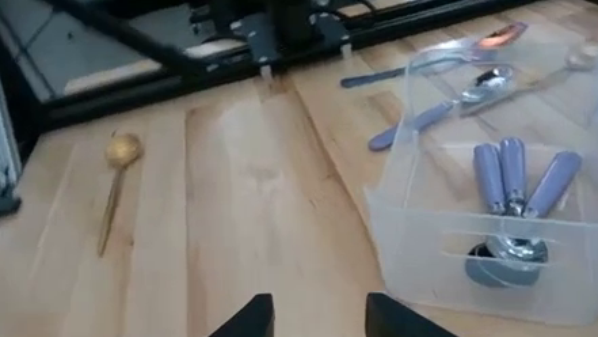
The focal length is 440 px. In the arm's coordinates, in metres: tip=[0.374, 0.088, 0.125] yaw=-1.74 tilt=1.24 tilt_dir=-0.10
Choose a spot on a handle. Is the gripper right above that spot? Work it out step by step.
Handle: pixel (563, 169)
Going straight down, the gripper lands: below the image
Offset right in the image: about 0.173 m
Offset up in the image: about 0.205 m
Image right, in the arm's axes = (cos(yaw), sin(yaw)) = (cos(-1.74), sin(-1.74)) = (-0.168, -0.986)
Image up, in the arm's axes = (-sin(yaw), cos(yaw)) = (0.986, -0.168)
Move = offset right * image right + offset up * image up = 0.173 * (-0.168, -0.986) + 0.205 * (0.986, -0.168) = (0.173, -0.205) m
Target = tip + move = (0.374, 0.088) + (0.173, -0.205) = (0.547, -0.117) m
Length of the move = sqrt(0.173^2 + (-0.205)^2) = 0.268 m
Lined up (within 0.02 m)? 0.268 >= 0.02, so no
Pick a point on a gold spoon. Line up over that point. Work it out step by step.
Gold spoon: pixel (122, 151)
Going straight down, the gripper lands: below the image
Offset right in the image: about -0.210 m
Offset up in the image: about 0.338 m
Image right, in the arm's axes = (cos(yaw), sin(yaw)) = (cos(-1.74), sin(-1.74)) = (-0.168, -0.986)
Image up, in the arm's axes = (-sin(yaw), cos(yaw)) = (0.986, -0.168)
Move = offset right * image right + offset up * image up = -0.210 * (-0.168, -0.986) + 0.338 * (0.986, -0.168) = (0.369, 0.150) m
Target = tip + move = (0.374, 0.088) + (0.369, 0.150) = (0.743, 0.238) m
Length of the move = sqrt(0.369^2 + 0.150^2) = 0.398 m
Lined up before the move (within 0.02 m)? 0.398 >= 0.02, so no
